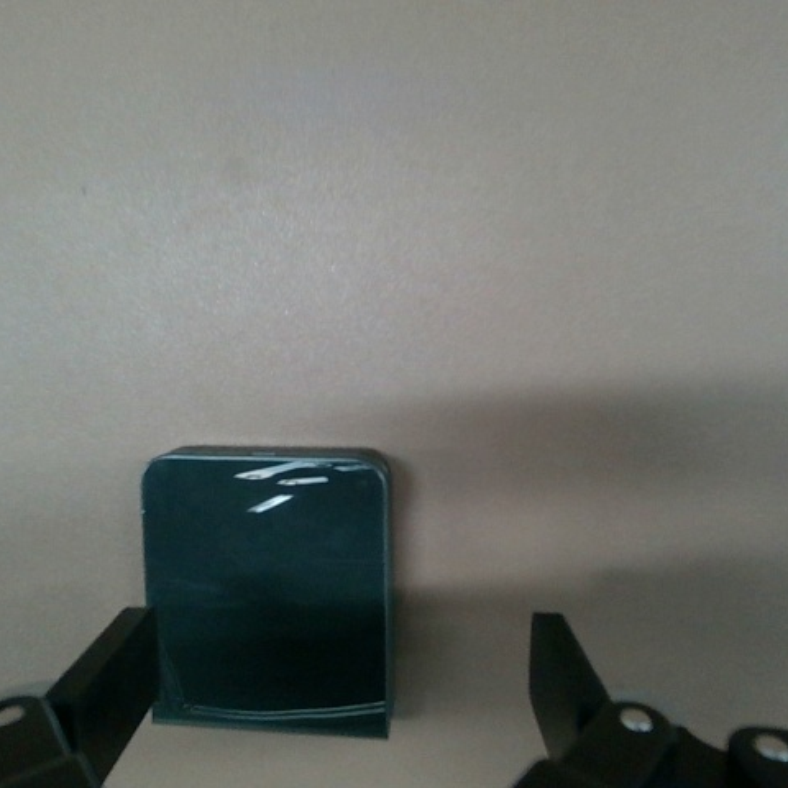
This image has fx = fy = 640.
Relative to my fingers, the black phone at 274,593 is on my left.
